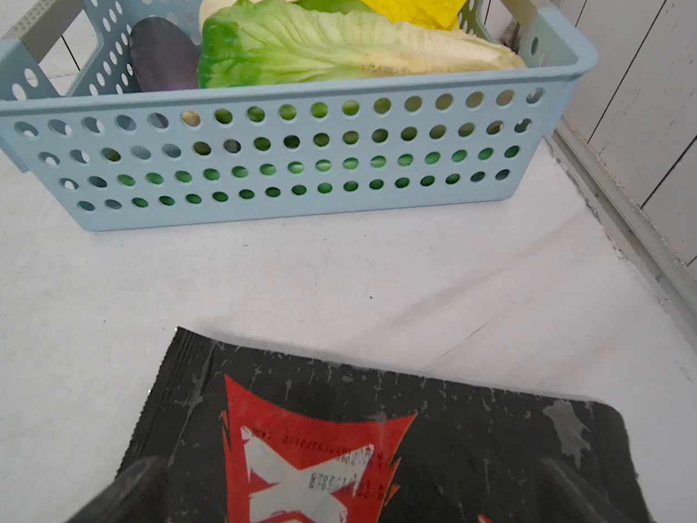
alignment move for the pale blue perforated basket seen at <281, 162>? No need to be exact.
4 cm to the left, 5 cm up

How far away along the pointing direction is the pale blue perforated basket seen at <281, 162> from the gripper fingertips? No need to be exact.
14 cm

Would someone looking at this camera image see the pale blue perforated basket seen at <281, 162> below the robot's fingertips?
no

